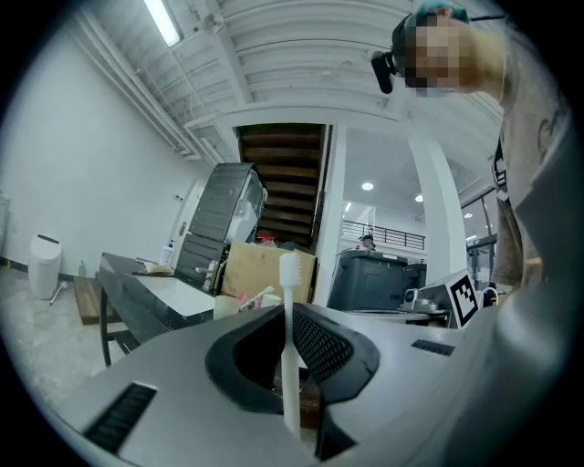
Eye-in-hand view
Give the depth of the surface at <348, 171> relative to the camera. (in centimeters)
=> 440.2cm.
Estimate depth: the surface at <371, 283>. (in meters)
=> 0.920m.
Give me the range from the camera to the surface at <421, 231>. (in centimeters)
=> 565.2cm.
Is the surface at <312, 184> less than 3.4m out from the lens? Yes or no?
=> Yes.
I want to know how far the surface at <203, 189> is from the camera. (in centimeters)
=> 274.6cm.
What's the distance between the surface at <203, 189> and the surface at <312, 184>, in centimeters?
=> 246.8cm.
